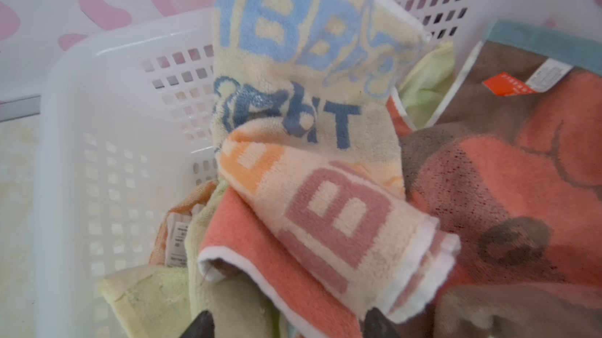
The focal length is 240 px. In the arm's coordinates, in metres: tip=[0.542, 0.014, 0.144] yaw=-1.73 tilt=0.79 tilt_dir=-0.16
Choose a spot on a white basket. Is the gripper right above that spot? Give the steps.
White basket: at (126, 150)
Spot straight below the gripper: (285, 315)
Gap right in the picture ~ -0.107 m
Gap up in the picture ~ 0.092 m
Picture right, in the arm's axes = (cos(yaw), sin(yaw)) = (cos(-1.73), sin(-1.73)) = (-0.159, -0.987)
Picture up, in the arm's axes = (-sin(yaw), cos(yaw)) = (0.987, -0.159)
Move = gap right * picture right + gap up * picture up = -0.107 * (-0.159, -0.987) + 0.092 * (0.987, -0.159) = (0.108, 0.091) m
New position = tip + move = (0.542, 0.014) + (0.108, 0.091) = (0.650, 0.105) m
Length of the move = sqrt(0.108**2 + 0.091**2) = 0.141 m
Lined up (within 0.02 m)? 0.141 >= 0.02, so no
